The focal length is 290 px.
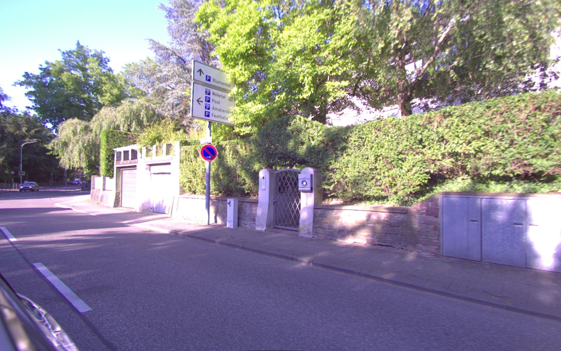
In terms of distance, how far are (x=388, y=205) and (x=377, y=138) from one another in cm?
160

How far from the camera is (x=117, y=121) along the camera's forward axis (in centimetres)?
1957

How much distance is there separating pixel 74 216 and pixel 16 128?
74.6m

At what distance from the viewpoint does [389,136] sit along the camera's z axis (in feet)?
22.7

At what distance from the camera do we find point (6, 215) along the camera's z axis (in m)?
13.8

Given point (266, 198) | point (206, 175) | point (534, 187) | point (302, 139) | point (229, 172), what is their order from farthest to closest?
point (206, 175), point (229, 172), point (266, 198), point (302, 139), point (534, 187)

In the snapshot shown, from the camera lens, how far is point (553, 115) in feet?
16.3

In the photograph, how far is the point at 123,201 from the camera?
17351 millimetres

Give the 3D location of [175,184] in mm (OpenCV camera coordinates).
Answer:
(-4395, 419, 12743)

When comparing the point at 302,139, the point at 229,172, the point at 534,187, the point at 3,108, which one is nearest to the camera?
the point at 534,187

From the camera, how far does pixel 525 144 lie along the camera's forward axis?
18.5 feet

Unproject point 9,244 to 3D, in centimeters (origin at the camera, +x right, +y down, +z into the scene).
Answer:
(-666, 168, 728)

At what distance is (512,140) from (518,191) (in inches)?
41.1

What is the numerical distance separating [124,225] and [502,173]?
12238 millimetres

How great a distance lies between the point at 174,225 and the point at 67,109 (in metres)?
31.0

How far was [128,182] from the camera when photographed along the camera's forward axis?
16978mm

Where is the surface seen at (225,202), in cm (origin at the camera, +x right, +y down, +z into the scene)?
(-179, 97, 1037)

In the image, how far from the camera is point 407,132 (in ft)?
21.8

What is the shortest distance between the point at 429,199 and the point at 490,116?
201 cm

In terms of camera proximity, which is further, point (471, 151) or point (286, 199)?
point (286, 199)

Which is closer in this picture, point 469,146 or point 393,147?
point 469,146

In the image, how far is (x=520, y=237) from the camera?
5.13m
